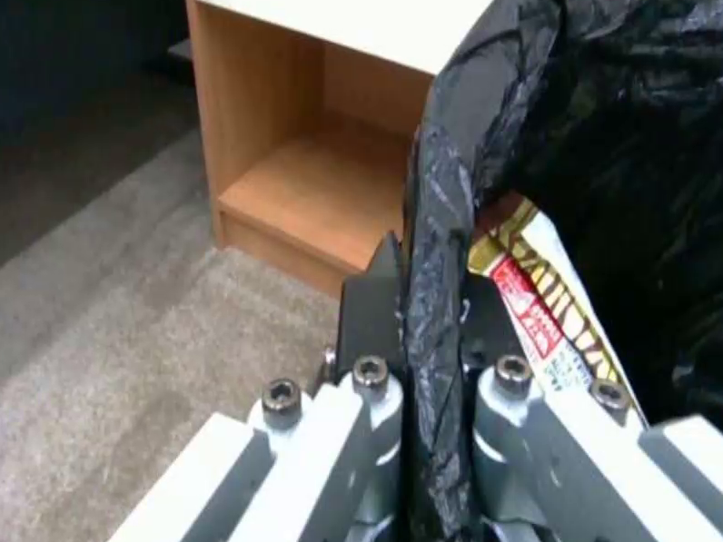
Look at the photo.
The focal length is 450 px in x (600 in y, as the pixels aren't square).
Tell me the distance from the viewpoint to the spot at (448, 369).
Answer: The camera is 0.095m from the spot at (448, 369).
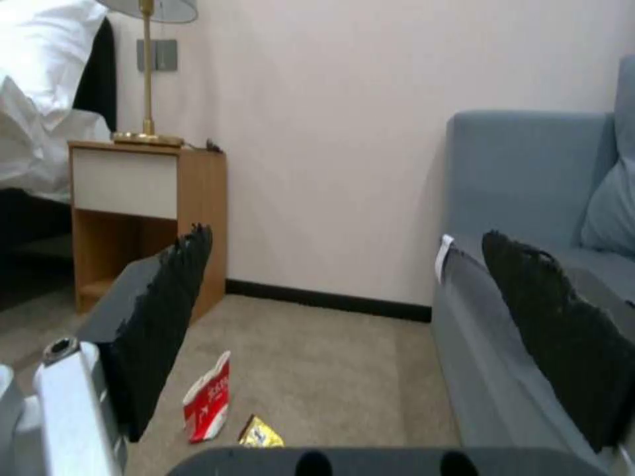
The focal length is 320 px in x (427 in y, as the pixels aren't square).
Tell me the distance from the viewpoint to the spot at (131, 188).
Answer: The camera is 1.012m from the spot at (131, 188).
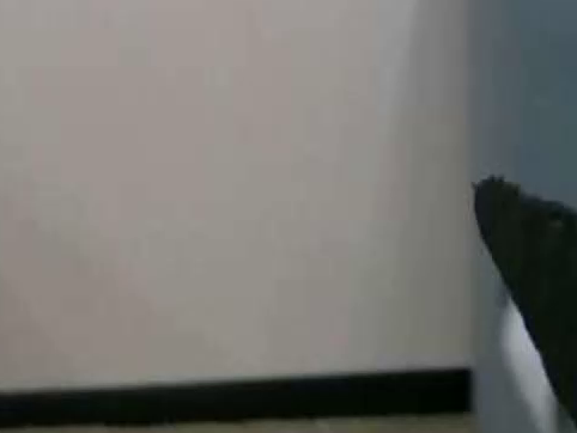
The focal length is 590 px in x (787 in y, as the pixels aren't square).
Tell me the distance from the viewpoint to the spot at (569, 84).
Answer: The camera is 0.583m from the spot at (569, 84).
